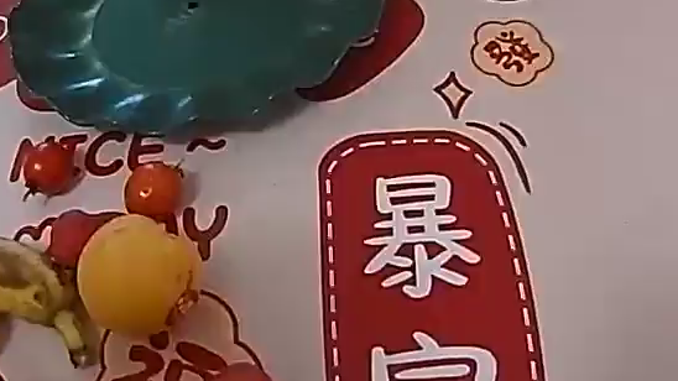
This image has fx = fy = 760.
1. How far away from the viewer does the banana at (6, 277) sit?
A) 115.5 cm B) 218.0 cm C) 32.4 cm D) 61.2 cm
C
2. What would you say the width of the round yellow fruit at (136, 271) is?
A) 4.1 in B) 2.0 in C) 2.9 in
B
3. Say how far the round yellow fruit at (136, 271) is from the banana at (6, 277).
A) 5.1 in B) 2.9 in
B
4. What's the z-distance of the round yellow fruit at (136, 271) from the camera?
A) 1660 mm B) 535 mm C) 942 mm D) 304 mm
D
